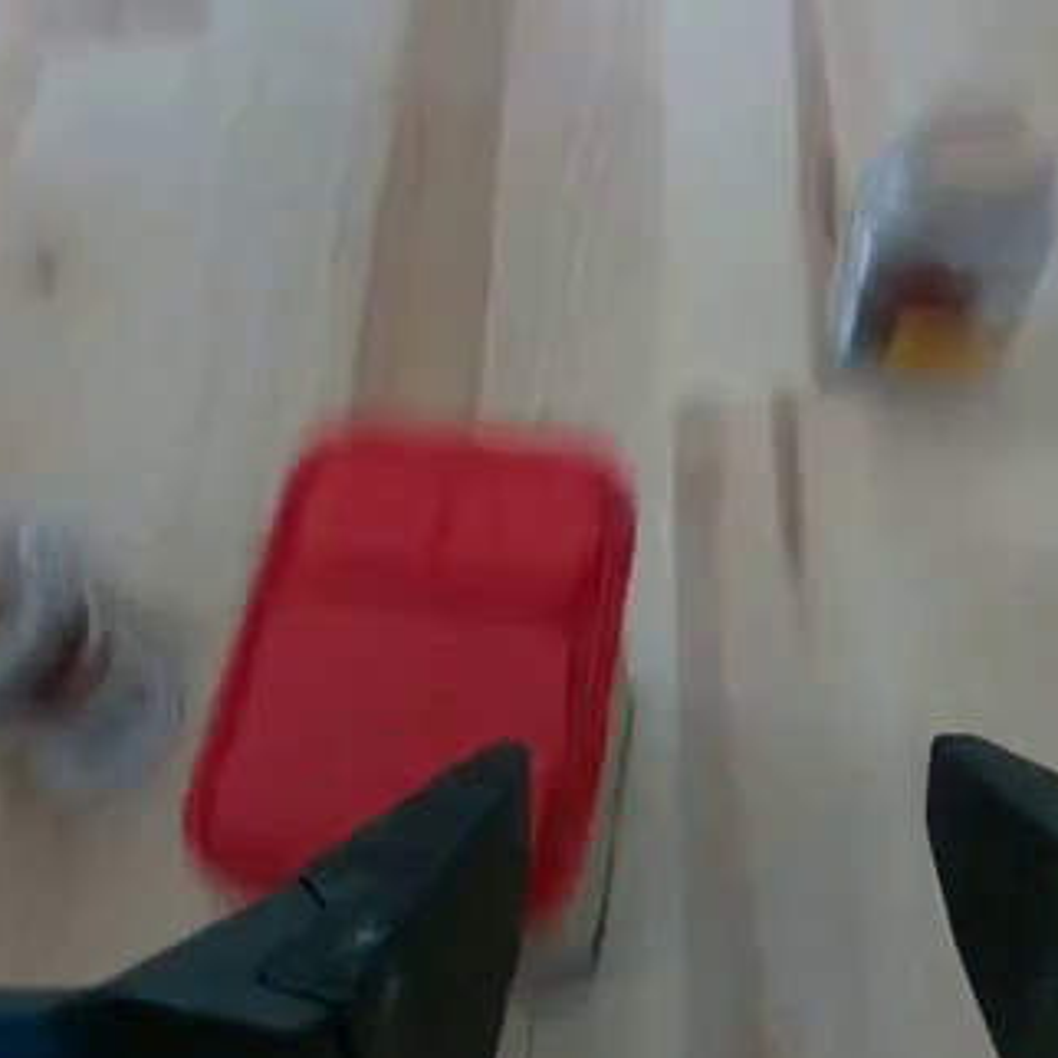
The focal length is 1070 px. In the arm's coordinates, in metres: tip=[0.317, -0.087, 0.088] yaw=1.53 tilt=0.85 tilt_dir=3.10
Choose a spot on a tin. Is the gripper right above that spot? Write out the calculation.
Tin: at (422, 658)
Spot straight below the gripper: (682, 960)
Error right in the image: about -0.035 m
Error up in the image: about 0.021 m
Image right, in the arm's axes = (cos(yaw), sin(yaw)) = (cos(1.53), sin(1.53)) = (0.041, 0.999)
Image up, in the arm's axes = (-sin(yaw), cos(yaw)) = (-0.999, 0.041)
Move = error right * image right + error up * image up = -0.035 * (0.041, 0.999) + 0.021 * (-0.999, 0.041) = (-0.022, -0.034) m
New position = tip + move = (0.317, -0.087) + (-0.022, -0.034) = (0.295, -0.121) m
Length of the move = sqrt((-0.022)^2 + (-0.034)^2) = 0.040 m
Lined up (within 0.02 m)? 0.040 >= 0.02, so no
